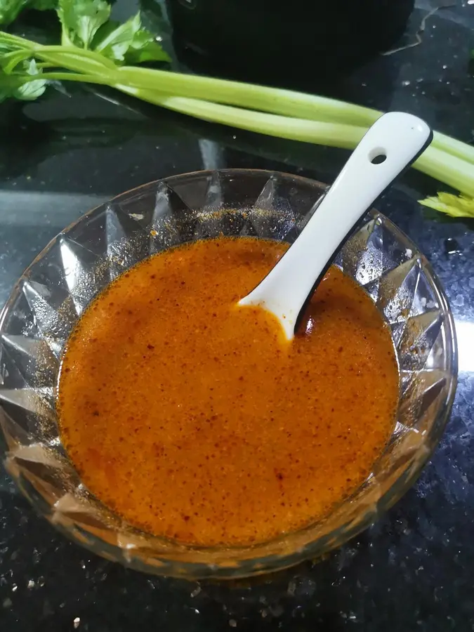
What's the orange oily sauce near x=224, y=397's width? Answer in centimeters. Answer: approximately 12.3 centimeters
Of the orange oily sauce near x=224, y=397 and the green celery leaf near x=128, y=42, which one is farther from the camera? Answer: the green celery leaf
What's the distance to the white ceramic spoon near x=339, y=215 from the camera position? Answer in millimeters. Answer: approximately 335 millimeters
